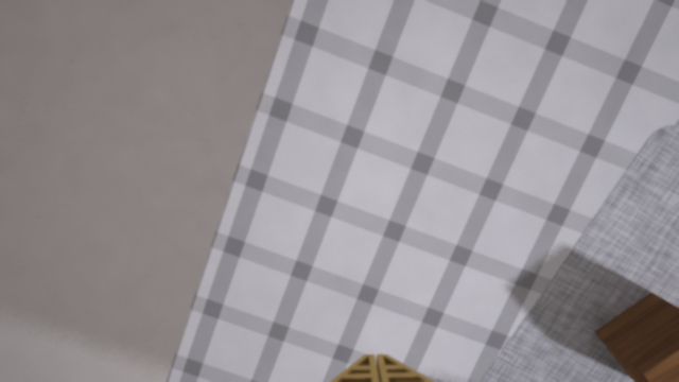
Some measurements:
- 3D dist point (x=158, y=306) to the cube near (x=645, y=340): 120.5 centimetres.
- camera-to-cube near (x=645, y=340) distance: 23.3 centimetres.
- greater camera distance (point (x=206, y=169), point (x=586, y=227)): Point (x=206, y=169).
